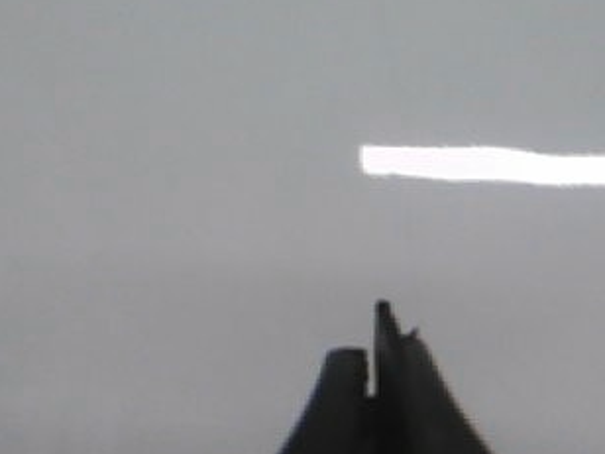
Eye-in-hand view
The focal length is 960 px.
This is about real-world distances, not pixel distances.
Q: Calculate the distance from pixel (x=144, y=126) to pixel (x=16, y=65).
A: 0.054m.
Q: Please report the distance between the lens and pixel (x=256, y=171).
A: 0.346m.
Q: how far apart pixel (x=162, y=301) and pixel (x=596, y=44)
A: 0.178m.
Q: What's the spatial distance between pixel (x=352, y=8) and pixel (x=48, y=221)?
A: 0.134m.
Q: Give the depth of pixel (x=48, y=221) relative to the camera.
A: 0.357m.
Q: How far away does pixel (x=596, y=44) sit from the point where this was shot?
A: 0.331m.
